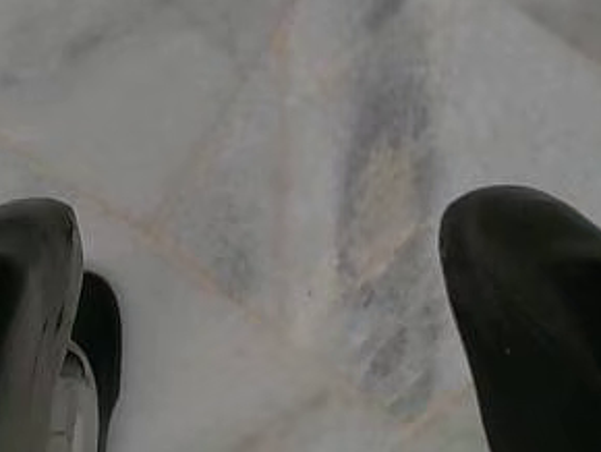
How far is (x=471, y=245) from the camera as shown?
0.321 feet

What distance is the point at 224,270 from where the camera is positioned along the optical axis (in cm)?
65.2

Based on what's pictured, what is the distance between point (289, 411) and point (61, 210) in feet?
1.914

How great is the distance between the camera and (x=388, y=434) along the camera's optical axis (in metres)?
0.673

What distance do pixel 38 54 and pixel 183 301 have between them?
22.3 cm

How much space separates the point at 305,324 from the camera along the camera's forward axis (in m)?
0.662

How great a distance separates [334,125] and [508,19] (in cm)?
16.7

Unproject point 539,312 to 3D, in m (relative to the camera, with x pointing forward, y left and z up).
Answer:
(0.080, -0.021, -0.008)

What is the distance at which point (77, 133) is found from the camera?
0.634 m

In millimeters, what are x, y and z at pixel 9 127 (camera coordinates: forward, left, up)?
(627, 226, 76)

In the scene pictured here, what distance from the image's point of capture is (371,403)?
0.671 meters

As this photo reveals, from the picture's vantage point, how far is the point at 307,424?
26.13 inches

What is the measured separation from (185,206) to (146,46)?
129 mm

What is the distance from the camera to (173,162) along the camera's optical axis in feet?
2.118

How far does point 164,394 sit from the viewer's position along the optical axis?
64.7 cm

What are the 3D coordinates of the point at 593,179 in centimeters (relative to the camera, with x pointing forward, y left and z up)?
(70.1, -23.2, 3.9)

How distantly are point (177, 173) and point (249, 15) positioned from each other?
13.8 cm

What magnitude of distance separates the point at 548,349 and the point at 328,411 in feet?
1.975
